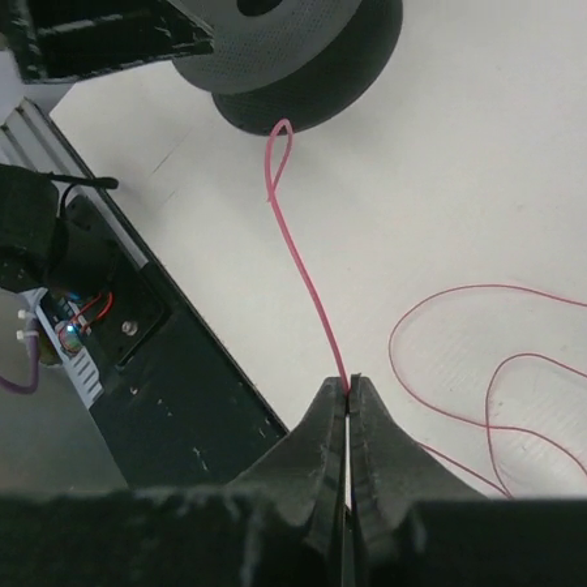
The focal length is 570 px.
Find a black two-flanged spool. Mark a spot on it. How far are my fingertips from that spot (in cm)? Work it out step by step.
Where the fingertips would meet: pixel (348, 385), depth ≈ 14.9 cm
Black two-flanged spool: pixel (300, 58), depth ≈ 41.7 cm
Ahead = object depth - fingertip depth = 41.7 - 14.9 = 26.8 cm
Right of the fingertips ≈ -3.8 cm
Down from the fingertips ≈ -21.1 cm
Total distance = √(ahead² + right² + down²) = √(26.8² + (-3.8)² + (-21.1)²) = 34.3 cm
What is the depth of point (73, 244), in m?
0.480
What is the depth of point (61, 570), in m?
0.030
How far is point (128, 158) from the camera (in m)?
0.569
